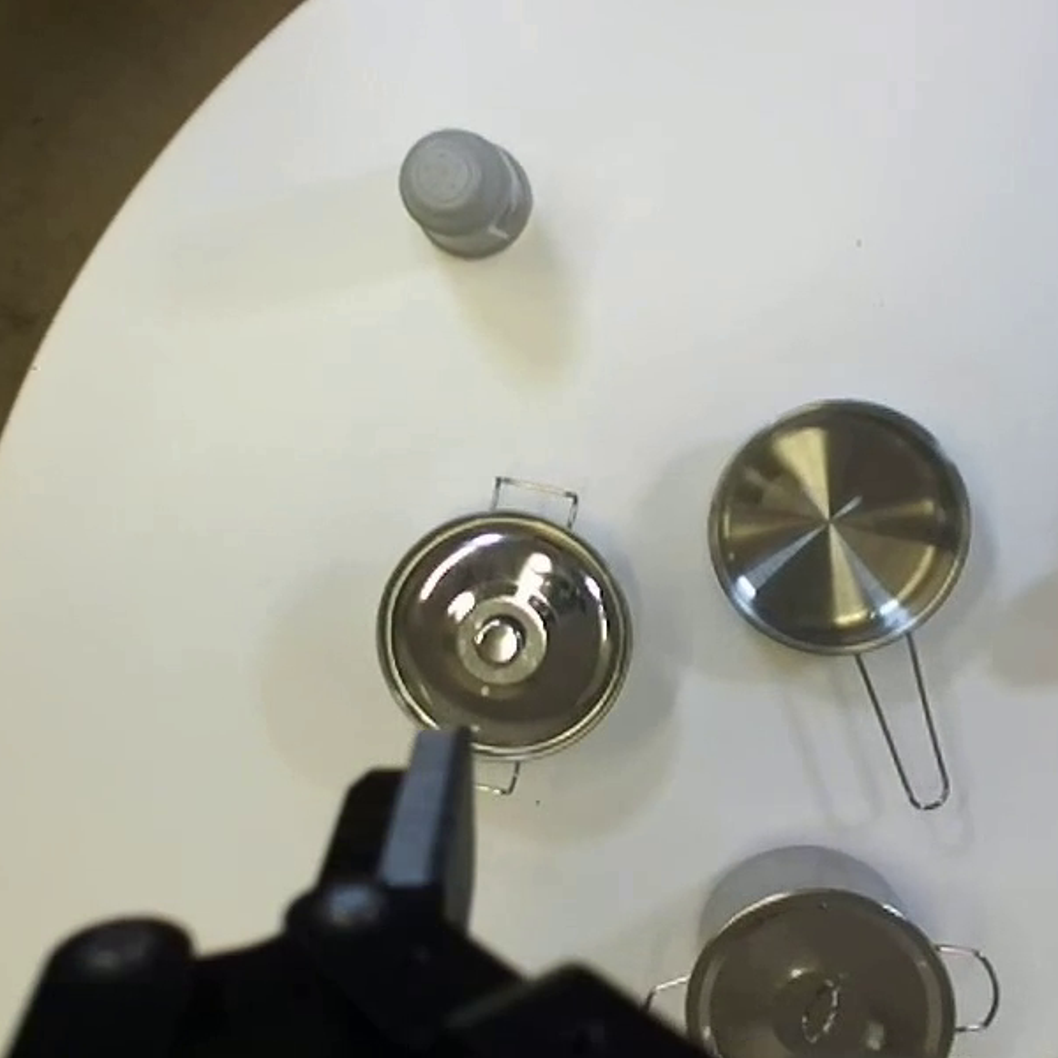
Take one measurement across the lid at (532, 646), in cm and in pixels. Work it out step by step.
Actual size ≈ 10.1 cm
Opposite edges: (394, 575), (618, 691)
Size in the image = sqrt((618 - 394)^2 + (691 - 575)^2) = 252 px
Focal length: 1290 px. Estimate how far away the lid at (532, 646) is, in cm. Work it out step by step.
Depth = focal length * actual size / size in the image = 1290 * 10.1 / 252 = 51.7 cm
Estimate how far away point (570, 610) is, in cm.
51.0
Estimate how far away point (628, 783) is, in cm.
54.8
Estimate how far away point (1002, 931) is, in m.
0.540
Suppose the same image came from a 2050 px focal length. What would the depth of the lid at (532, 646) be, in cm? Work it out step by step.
Depth = focal length * actual size / size in the image = 2050 * 10.1 / 252 = 82.2 cm
